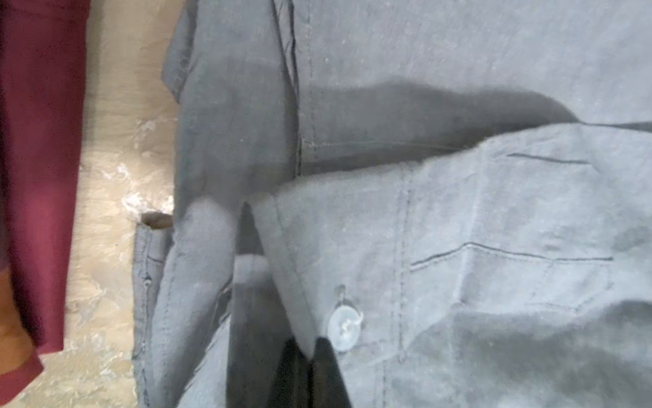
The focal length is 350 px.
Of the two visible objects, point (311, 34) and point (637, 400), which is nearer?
point (311, 34)

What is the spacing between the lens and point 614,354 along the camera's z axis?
0.162m

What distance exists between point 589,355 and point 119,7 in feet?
0.717

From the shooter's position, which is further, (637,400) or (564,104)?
(637,400)

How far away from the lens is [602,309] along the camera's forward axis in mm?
157

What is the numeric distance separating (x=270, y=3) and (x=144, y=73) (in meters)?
0.049

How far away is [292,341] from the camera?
93 mm

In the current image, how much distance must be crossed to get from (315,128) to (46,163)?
86 millimetres

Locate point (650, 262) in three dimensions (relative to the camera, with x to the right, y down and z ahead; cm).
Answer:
(13.1, 2.1, 15.4)

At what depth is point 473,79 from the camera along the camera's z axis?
119 millimetres

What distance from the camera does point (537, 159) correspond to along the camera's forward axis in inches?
5.10

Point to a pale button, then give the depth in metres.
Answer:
(344, 326), 0.117 metres

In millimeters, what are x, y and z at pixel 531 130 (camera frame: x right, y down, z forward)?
(73, -25, 127)

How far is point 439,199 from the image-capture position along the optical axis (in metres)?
0.118

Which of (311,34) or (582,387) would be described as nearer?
(311,34)

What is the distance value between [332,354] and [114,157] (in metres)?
0.098

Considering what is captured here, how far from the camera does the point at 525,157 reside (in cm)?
12.8

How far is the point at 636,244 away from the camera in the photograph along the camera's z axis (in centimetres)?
15.0
